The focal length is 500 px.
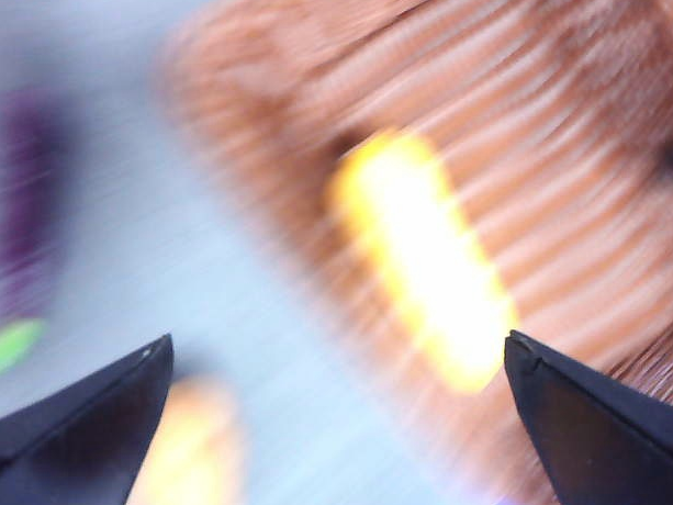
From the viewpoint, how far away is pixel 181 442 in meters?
0.271

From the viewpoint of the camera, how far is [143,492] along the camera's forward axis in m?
0.262

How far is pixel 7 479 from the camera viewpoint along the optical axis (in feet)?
0.244

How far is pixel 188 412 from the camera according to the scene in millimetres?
280

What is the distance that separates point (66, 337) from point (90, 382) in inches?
8.89

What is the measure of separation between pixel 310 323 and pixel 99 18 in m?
0.248

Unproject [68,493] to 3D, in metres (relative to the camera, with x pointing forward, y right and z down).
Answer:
(0.089, -0.047, 0.043)

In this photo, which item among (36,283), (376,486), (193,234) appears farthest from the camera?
(376,486)

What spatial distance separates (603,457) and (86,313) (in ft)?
0.957

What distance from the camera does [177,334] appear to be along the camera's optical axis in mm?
321

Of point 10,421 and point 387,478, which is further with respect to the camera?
point 387,478

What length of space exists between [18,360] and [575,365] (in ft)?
0.977

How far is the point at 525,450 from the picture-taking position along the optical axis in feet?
1.280

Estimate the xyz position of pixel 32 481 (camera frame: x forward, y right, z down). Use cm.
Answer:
(8.0, -4.8, 3.6)

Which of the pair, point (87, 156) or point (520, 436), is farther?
point (520, 436)

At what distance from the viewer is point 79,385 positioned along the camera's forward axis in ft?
0.336

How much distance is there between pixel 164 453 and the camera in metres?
0.267

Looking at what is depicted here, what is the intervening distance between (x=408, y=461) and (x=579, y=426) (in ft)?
0.959

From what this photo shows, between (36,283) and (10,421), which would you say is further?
(36,283)

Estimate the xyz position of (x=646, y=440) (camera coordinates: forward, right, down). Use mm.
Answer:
(82, 51, 31)

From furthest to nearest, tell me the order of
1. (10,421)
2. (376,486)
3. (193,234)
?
(376,486), (193,234), (10,421)

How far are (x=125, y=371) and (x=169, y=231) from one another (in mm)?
232

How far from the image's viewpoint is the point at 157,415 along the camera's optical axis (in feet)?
0.398
